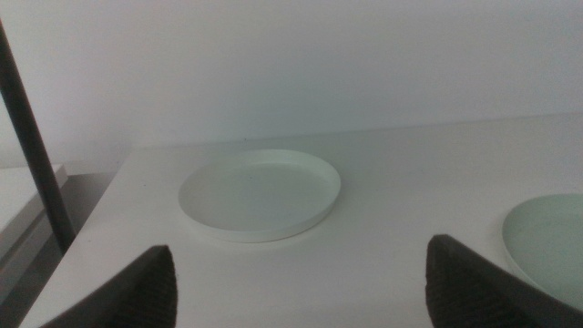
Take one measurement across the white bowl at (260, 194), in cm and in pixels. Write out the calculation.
Physical size: about 18.1 cm
Edges: (178, 203), (340, 189)
Size in the image = sqrt((340 - 178)^2 + (203 - 189)^2) = 163 px
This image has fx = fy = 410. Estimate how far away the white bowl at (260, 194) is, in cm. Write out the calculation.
Distance from the camera = focal length * physical size / size in the image = 410 * 18.1 / 163 = 45.5 cm
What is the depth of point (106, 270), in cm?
38.6
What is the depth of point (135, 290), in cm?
9.1
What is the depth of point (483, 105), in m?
0.642
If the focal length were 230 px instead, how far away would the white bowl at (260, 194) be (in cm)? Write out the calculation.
Distance from the camera = focal length * physical size / size in the image = 230 * 18.1 / 163 = 25.5 cm
